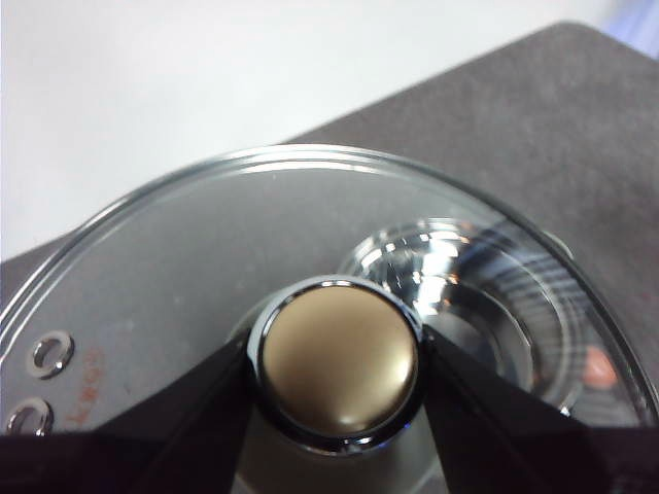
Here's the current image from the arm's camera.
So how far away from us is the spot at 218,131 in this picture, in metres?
0.727

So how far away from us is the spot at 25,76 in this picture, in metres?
0.527

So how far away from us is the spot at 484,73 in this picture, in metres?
0.909

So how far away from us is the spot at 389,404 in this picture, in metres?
0.102

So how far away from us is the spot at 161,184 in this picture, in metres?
0.215

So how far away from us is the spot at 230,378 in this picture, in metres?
0.101

